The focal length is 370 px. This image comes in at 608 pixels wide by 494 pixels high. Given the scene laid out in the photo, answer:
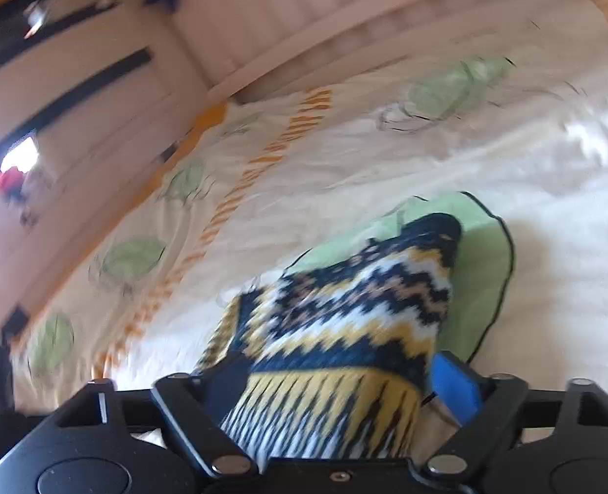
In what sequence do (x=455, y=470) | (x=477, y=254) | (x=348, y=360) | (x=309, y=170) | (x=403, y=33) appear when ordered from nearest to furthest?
(x=455, y=470)
(x=348, y=360)
(x=477, y=254)
(x=309, y=170)
(x=403, y=33)

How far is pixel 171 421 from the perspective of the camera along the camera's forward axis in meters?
0.071

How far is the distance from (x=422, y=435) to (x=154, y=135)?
123.1 centimetres

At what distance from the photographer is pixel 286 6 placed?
984 millimetres

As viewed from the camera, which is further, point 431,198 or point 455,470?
point 431,198

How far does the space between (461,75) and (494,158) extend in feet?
1.262

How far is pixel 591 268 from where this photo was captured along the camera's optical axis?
7.22 inches

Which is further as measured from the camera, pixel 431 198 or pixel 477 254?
pixel 431 198

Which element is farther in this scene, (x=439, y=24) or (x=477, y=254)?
(x=439, y=24)

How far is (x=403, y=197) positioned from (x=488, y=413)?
327 millimetres

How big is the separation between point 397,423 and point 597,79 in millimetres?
484

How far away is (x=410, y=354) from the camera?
0.183m

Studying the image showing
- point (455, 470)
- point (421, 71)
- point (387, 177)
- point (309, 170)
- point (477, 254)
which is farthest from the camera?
point (421, 71)

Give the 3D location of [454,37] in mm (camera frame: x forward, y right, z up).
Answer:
(796, 379, 566)

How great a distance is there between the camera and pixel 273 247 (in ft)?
1.608

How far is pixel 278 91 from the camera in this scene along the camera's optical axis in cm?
115.7

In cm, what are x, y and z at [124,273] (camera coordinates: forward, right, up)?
(70.7, -38.0, -5.0)

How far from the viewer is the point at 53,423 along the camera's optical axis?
6.5 centimetres

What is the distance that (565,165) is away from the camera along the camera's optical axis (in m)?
0.265

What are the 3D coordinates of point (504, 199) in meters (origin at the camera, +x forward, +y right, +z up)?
(0.277, 0.168, 0.043)

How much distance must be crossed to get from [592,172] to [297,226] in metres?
0.359

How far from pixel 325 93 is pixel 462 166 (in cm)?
68.8

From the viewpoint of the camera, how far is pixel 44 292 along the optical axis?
32.14 inches
